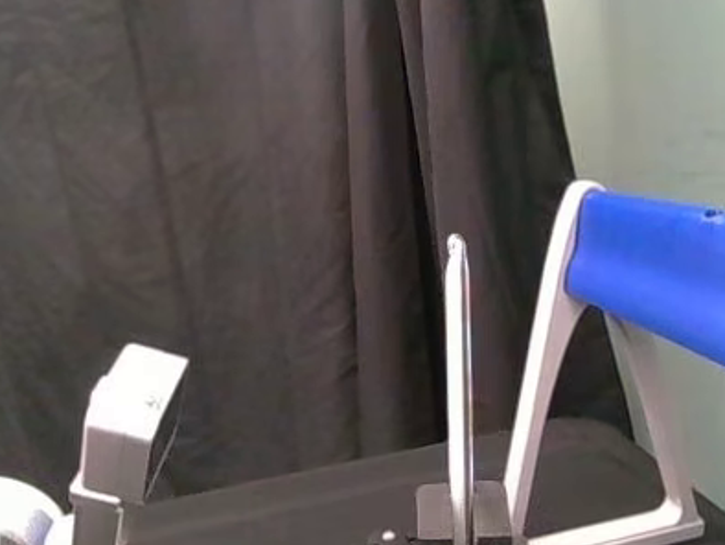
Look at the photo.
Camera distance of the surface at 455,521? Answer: 0.15 meters
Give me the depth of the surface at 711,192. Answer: 0.93 meters
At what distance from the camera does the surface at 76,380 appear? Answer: 1.33 meters
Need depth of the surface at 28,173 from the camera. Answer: 1.27 meters
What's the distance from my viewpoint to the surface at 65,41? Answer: 1.21 meters
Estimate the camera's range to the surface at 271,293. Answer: 1.20 meters
